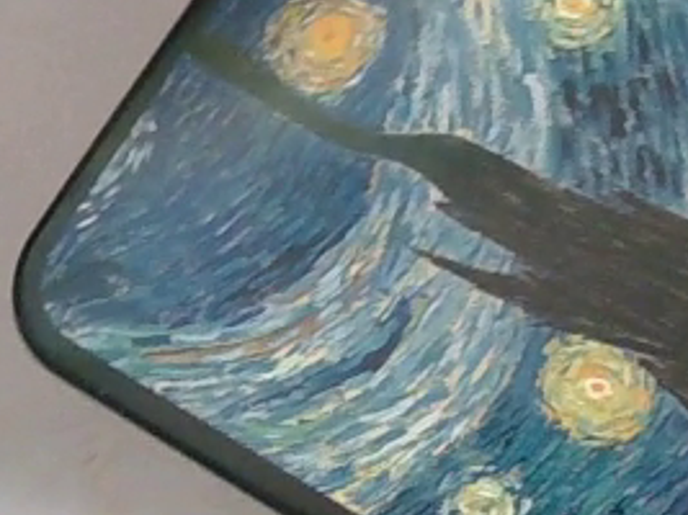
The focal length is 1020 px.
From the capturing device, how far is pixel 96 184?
150 mm

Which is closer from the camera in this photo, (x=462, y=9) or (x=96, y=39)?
(x=462, y=9)

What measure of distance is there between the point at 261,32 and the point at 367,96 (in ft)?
0.061

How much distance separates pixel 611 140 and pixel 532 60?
1.6cm

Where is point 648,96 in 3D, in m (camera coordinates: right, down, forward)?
(0.043, -0.023, 0.139)

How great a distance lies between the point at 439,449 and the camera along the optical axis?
134 millimetres

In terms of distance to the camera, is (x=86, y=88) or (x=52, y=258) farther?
(x=86, y=88)

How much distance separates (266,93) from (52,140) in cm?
11.5

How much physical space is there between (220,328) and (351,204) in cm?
2.4

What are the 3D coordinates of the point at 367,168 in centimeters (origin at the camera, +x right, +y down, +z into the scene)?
(0.4, -1.2, 14.3)

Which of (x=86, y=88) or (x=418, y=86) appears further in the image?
(x=86, y=88)

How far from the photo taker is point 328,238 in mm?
142

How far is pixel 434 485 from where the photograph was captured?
13.3 centimetres

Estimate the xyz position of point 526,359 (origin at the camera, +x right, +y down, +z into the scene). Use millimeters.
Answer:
(25, 14, 134)

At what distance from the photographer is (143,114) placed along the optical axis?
15.1cm

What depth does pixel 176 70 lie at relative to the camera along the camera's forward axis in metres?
0.152

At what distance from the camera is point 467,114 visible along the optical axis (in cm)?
14.3

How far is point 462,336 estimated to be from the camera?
0.447 ft

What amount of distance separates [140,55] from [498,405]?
15.1 cm

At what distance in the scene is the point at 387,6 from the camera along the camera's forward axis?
0.485ft
